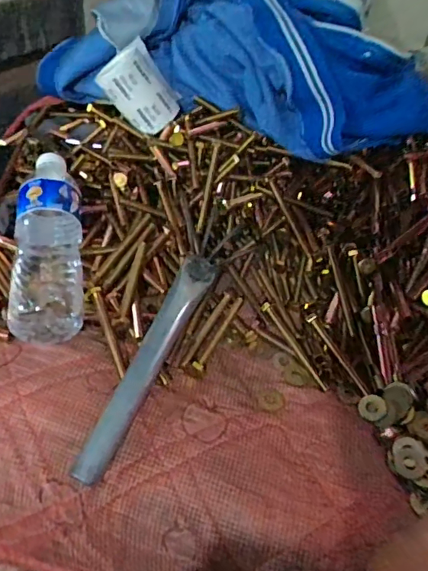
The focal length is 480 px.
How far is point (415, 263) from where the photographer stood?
48.8 cm

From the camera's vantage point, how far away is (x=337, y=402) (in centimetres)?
44.0

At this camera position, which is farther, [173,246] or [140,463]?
[173,246]

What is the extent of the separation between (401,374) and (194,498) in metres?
0.222

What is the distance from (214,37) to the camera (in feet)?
1.826

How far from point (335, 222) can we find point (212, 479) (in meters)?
0.319

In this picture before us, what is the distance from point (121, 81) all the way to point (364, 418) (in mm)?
434

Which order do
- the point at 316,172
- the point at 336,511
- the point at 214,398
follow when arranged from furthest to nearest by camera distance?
the point at 316,172, the point at 214,398, the point at 336,511

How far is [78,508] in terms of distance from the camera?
38.1 cm

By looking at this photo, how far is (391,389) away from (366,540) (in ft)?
0.456

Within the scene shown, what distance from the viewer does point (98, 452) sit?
37.1cm

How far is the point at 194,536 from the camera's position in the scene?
14.37 inches

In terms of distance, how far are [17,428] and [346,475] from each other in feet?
0.872

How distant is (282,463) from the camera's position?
39.0 cm

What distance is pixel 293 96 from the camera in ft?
1.726

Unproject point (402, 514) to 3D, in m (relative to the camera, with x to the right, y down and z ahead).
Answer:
(0.142, 0.173, 0.366)

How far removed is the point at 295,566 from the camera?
348 mm

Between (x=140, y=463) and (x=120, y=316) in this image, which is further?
(x=120, y=316)

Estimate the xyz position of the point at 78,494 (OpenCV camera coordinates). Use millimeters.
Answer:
(-105, 161, 382)

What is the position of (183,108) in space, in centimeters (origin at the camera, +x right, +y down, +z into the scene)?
(-3.7, -21.7, 58.3)

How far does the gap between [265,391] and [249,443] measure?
0.185 feet

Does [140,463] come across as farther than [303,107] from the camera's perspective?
No

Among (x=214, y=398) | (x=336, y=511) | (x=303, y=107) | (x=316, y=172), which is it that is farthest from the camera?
(x=316, y=172)
